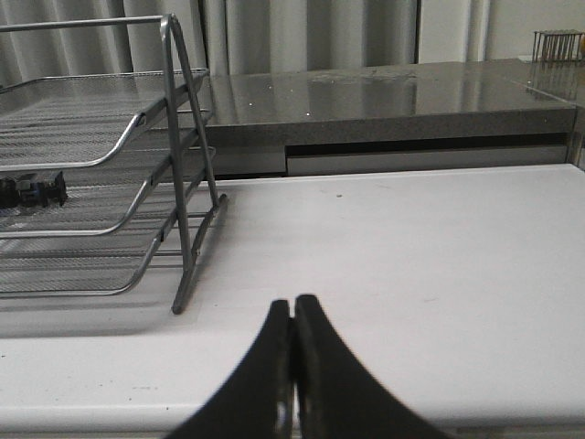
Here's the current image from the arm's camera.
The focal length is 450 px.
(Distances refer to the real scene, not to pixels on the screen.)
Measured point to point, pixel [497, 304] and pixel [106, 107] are 20 inches apart.
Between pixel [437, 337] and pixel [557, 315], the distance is 4 inches.
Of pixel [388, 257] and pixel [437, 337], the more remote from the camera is pixel [388, 257].
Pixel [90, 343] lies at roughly 16 inches from the camera.
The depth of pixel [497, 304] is 17 inches.
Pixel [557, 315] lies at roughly 16 inches from the camera.
